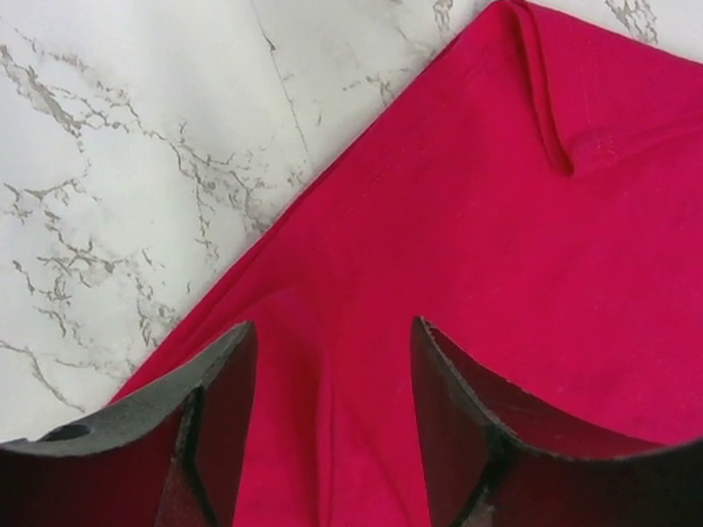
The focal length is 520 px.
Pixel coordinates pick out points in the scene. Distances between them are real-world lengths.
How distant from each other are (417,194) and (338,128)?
4.0 centimetres

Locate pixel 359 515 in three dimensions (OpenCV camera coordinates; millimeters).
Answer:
(3, 98, 200)

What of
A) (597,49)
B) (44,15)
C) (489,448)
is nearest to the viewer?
(489,448)

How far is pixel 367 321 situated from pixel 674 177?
0.480 ft

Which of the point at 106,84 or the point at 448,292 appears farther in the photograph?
the point at 448,292

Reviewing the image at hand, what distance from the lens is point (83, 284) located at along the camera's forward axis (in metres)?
0.180

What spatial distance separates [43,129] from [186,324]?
84 mm

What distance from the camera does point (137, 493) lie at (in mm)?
60

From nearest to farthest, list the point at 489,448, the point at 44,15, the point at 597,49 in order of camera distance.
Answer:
the point at 489,448 < the point at 44,15 < the point at 597,49

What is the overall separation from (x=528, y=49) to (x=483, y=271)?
0.088 metres

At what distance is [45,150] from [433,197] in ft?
0.462

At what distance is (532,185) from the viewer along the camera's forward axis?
8.33 inches

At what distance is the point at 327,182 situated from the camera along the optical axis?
0.637 feet

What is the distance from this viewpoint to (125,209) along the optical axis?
0.597 ft

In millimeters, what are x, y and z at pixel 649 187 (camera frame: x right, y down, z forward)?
(126, -32, 222)

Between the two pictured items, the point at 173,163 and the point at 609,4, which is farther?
the point at 609,4

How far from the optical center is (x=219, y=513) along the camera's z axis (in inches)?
3.93

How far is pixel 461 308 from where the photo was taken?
20.8 cm

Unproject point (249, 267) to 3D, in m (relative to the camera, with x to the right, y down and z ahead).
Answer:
(-0.037, 0.001, 0.189)

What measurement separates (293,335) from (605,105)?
15.5 cm

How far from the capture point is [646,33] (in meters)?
0.221

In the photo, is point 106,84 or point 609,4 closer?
point 106,84

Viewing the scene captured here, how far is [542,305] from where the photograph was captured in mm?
215
